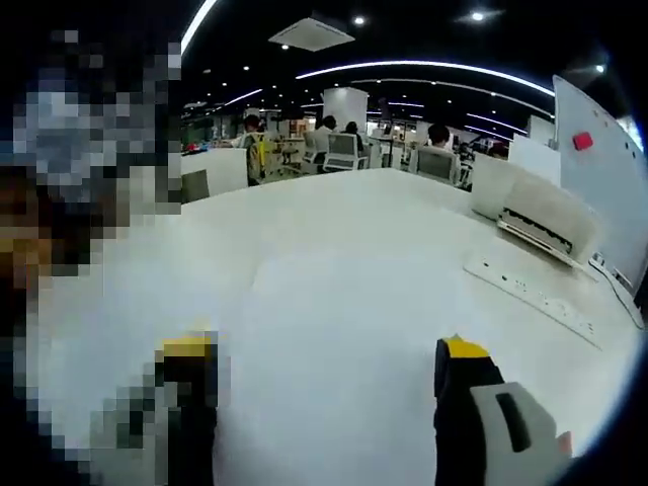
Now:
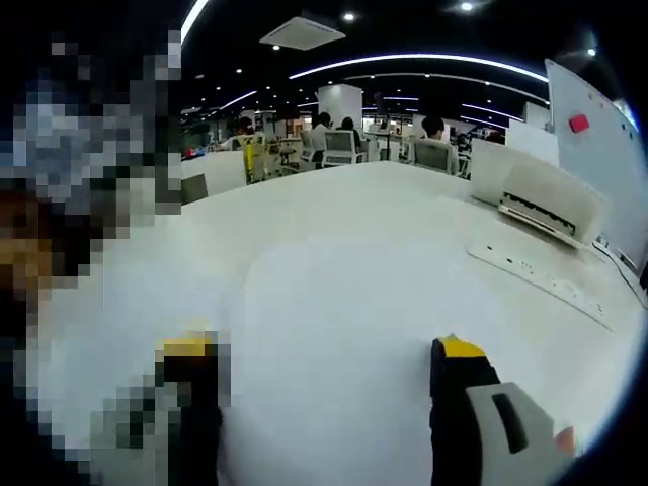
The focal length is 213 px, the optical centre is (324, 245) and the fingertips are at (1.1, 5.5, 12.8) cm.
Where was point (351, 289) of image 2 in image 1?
[355, 297]
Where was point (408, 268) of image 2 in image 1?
[409, 281]
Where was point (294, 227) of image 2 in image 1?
[299, 233]
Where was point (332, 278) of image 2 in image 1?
[336, 287]
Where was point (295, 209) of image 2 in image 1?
[299, 214]
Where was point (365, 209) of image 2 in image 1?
[368, 218]
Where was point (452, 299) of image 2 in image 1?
[449, 311]
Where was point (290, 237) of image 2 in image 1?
[295, 243]
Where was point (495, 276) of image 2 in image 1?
[490, 293]
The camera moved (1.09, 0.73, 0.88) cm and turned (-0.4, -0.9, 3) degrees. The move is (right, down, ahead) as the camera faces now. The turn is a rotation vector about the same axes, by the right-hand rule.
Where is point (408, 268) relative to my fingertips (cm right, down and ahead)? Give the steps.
Match in image 1: (409, 281)
Lens distortion: small
Without the rotation = (409, 281) rotated by (0.4, 0.9, -3) degrees = (415, 275)
Shift in x = 415 - 408 = 7 px, too small to triangulate
Depth by eye ≈ 18.4 cm
Right of the camera ≈ 7.7 cm
Down from the camera ≈ 2.1 cm
From the fingertips = (right, down, depth) - fingertips = (7.7, 2.1, 18.4) - (1.1, 5.5, 12.8) = (6.6, -3.4, 5.6) cm
If I closed now, would that point be between the fingertips? no
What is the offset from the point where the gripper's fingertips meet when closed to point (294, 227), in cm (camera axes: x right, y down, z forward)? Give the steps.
Match in image 1: (299, 233)
Lens distortion: small
Without the rotation = (299, 233) rotated by (0.4, 0.9, -3) degrees = (302, 233)
Shift in x = 302 - 294 = 8 px, too small to triangulate
Depth by eye ≈ 25.8 cm
Right of the camera ≈ -3.8 cm
Down from the camera ≈ -2.3 cm
From the fingertips = (right, down, depth) - fingertips = (-3.8, -2.3, 25.8) - (1.1, 5.5, 12.8) = (-4.9, -7.8, 13.0) cm
If I closed now, would that point be between the fingertips? no
